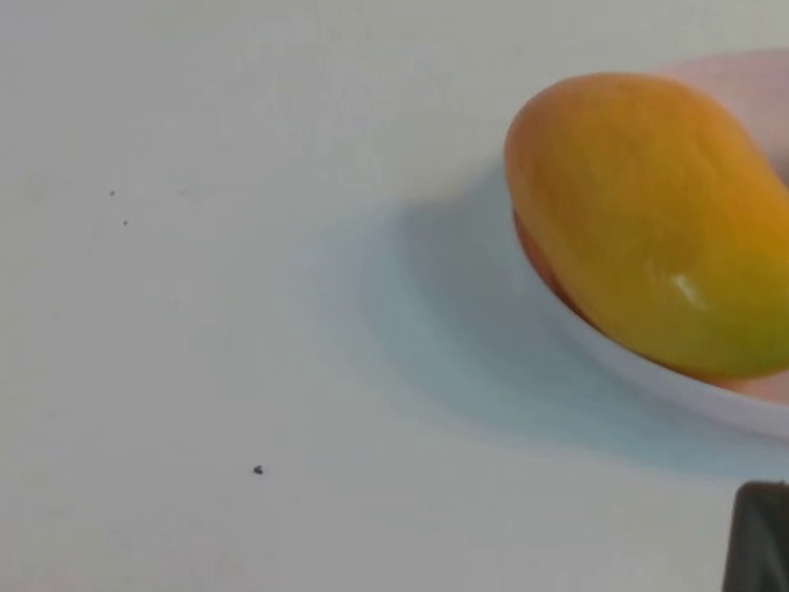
Would turning the camera to the right make the fruit @ (656, 214) drift toward the edge of the frame?
Answer:
no
To push the fruit @ (656, 214) out of the shot without it ever being centred, should the camera turn left or right?
Answer:
left
